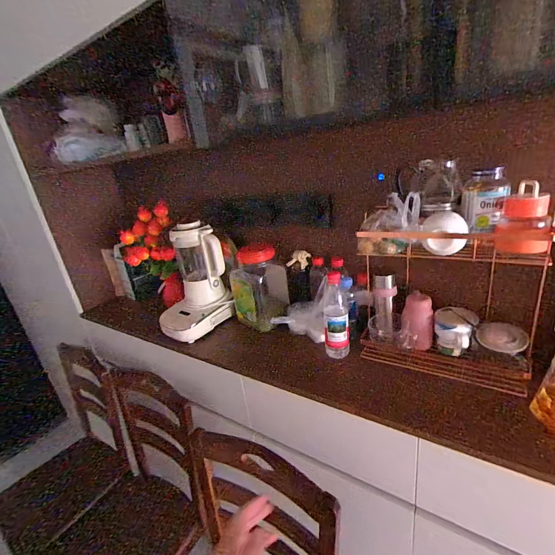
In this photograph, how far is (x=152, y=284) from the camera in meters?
1.27

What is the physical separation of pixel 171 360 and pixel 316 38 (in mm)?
799

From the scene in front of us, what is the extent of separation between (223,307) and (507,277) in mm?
792

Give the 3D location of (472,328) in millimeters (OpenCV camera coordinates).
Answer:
(464, 121, 735)

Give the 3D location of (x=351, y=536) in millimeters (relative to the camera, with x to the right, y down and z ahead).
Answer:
(206, 719, 860)

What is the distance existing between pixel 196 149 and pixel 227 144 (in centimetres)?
8.5

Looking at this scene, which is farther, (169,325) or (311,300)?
(169,325)

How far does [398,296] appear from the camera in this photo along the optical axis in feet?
2.69

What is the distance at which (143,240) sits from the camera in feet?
3.77

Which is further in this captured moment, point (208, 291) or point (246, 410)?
point (208, 291)

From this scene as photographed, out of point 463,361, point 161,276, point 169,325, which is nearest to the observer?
point 463,361

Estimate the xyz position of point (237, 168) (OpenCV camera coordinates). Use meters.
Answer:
(-0.112, -0.303, 0.859)

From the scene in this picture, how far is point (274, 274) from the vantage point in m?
0.96

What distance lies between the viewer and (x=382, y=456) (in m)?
0.90

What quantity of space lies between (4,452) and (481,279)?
3.248ft

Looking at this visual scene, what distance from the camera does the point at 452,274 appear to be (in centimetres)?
74.9

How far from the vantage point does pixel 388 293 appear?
825 millimetres

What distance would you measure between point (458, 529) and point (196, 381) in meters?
0.77

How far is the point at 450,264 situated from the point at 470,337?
18.0 centimetres

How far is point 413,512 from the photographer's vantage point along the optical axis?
834 millimetres

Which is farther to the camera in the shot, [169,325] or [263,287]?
[169,325]

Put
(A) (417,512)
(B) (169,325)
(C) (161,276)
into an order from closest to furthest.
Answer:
(A) (417,512), (B) (169,325), (C) (161,276)

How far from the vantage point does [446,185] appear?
65.2 centimetres
